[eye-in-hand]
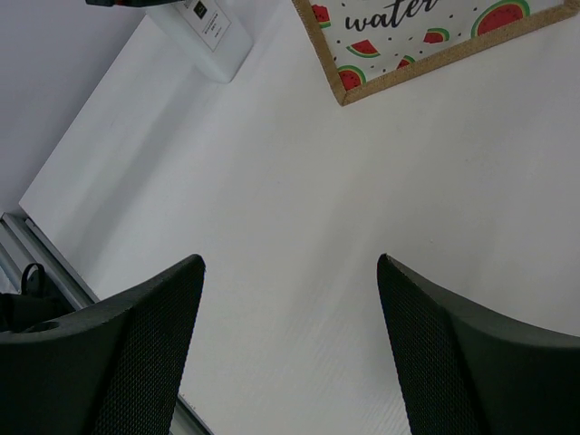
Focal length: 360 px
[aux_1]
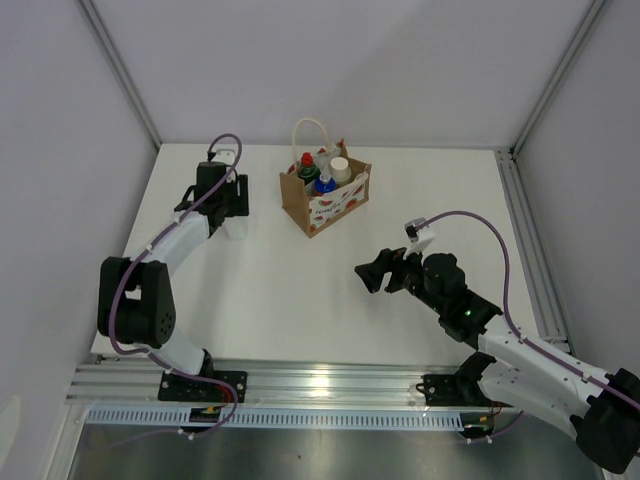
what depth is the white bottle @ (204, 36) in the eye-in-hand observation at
44 cm
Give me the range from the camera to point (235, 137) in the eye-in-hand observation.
45 cm
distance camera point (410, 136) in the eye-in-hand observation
34 cm
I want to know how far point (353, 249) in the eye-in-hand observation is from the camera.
33 cm
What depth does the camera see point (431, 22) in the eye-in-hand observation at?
30 cm
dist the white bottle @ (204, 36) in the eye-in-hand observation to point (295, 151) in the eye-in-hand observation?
19 cm
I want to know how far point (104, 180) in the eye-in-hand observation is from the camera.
55 cm
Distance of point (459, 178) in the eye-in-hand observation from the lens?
31 cm
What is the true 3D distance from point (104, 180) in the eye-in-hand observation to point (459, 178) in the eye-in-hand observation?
50 cm
